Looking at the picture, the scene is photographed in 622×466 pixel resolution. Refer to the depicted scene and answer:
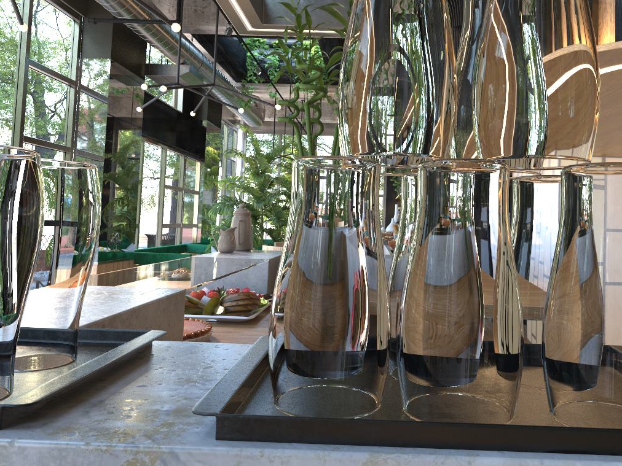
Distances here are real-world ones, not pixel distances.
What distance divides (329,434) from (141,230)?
9222 mm

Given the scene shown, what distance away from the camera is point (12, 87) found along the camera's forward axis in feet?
19.0

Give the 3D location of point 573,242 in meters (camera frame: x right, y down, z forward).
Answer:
(0.21, 0.01, 0.42)

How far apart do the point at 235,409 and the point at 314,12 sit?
2480 mm

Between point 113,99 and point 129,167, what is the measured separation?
38.7 inches

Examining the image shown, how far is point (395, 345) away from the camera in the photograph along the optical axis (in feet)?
1.78

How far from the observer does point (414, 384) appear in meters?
0.43

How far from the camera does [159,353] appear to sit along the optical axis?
25.7 inches

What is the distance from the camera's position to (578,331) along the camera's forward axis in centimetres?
41

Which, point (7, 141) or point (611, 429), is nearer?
point (611, 429)

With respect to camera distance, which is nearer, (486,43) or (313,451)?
(313,451)

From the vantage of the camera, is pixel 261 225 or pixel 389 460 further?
pixel 261 225

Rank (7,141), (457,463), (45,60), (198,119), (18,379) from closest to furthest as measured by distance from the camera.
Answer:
(457,463) < (18,379) < (7,141) < (45,60) < (198,119)

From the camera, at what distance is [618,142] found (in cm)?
387

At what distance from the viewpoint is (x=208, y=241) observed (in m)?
11.4

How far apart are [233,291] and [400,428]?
1.50 m

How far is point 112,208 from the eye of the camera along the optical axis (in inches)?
282

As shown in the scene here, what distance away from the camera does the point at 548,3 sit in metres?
0.40

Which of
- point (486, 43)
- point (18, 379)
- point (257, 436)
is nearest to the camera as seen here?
point (257, 436)

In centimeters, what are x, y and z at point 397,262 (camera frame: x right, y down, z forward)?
(9, 3, 55)

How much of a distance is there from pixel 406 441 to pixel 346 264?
0.44 ft

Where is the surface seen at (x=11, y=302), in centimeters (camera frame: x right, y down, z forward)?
(-24, 6, 47)

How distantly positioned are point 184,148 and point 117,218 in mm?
3477
